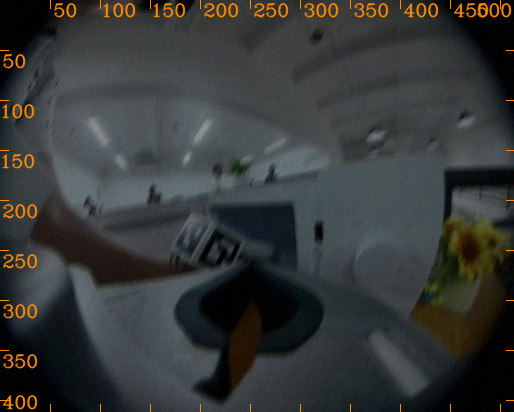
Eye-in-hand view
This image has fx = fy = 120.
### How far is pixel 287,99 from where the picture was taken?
6.4 feet

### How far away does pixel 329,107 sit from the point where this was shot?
9.1 feet

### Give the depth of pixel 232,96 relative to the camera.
4.0 feet

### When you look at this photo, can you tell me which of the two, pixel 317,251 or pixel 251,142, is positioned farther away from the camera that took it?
pixel 251,142

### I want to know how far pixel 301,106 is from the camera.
7.6 feet

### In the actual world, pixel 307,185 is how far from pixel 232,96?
5.7 feet

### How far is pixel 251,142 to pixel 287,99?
9.6 feet

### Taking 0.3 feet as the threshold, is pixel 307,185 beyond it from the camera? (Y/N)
Y

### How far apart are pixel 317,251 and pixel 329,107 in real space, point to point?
14.9 feet

